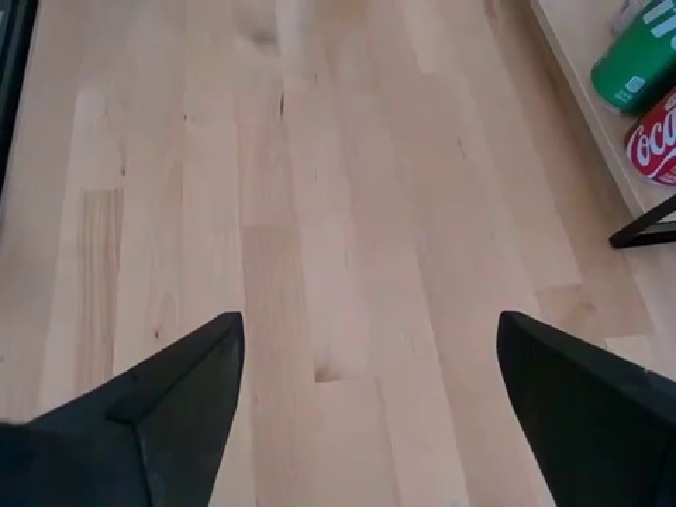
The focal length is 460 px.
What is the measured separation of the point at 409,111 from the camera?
1.460 ft

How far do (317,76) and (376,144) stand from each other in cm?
9.6

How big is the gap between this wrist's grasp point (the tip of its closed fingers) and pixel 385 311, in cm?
25.2

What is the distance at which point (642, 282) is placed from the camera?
15.64 inches

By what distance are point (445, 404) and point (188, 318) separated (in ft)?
0.657

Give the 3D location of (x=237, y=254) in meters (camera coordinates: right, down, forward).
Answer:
(-0.080, 0.001, 0.363)

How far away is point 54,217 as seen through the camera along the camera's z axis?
14.09 inches

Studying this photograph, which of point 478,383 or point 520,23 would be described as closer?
point 478,383

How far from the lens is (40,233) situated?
13.82 inches

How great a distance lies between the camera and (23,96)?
402 mm

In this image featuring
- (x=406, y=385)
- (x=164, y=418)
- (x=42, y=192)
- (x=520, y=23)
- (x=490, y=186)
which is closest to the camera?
(x=164, y=418)

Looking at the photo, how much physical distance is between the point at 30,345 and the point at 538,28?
58.4cm

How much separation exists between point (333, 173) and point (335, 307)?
12.3 cm

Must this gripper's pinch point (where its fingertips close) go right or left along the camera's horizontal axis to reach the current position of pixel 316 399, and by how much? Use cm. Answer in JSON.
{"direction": "left", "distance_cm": 2.4}

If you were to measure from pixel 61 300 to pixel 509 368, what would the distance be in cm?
33.5

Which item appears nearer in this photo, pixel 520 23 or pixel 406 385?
pixel 406 385

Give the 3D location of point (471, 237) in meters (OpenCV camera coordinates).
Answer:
(0.115, -0.014, 0.395)

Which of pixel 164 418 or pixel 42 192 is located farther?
pixel 42 192

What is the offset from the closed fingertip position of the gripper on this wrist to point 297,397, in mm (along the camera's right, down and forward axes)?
(-37, 84, 215)

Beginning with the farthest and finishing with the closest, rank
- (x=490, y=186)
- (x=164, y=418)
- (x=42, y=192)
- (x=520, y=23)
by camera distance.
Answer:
(x=520, y=23) > (x=490, y=186) > (x=42, y=192) > (x=164, y=418)

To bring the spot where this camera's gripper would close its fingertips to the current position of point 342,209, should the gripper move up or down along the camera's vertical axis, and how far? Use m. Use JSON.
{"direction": "up", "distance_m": 0.056}

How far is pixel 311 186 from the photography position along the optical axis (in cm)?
39.7

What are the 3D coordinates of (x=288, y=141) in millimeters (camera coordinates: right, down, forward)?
(-45, -101, 414)

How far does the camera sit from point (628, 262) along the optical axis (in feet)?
1.324

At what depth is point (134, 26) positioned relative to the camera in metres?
0.451

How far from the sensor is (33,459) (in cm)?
3.8

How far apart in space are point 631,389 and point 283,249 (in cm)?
31.4
